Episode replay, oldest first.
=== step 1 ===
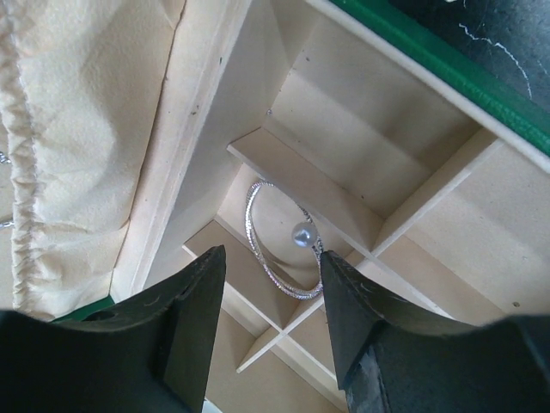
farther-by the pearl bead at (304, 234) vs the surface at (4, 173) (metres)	0.07
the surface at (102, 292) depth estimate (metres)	0.22
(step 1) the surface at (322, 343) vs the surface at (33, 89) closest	surface at (33, 89)
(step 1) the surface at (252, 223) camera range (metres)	0.21
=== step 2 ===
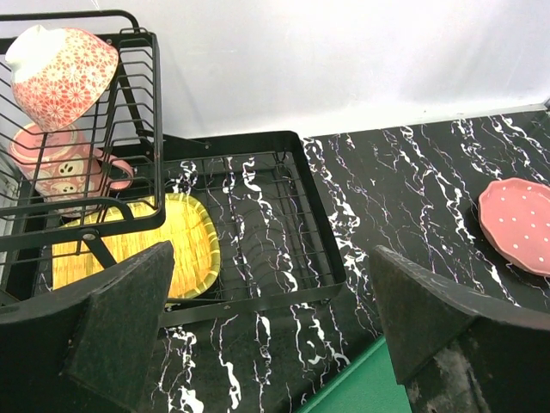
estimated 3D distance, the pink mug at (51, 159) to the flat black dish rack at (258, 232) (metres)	0.29
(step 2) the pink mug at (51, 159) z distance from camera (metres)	0.40
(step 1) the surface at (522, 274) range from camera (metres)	0.14
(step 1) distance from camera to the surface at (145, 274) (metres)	0.18
